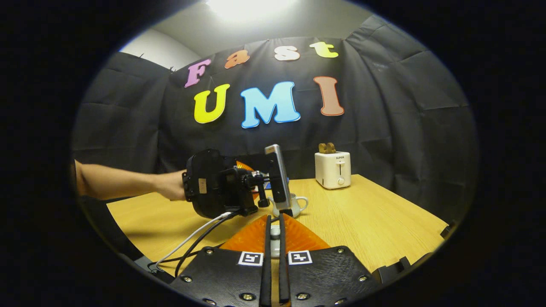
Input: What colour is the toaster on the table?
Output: White
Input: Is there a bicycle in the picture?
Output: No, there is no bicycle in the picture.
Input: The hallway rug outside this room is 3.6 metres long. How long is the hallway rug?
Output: The hallway rug is 3.6 metres long.
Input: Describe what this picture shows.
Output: A fisheye view shows a person's arm reaching in from the left with a hand-held device over a wooden table, with a toaster on it and colourful letters on a dark backdrop behind.
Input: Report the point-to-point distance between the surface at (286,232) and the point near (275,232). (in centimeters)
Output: approximately 0.9 centimeters
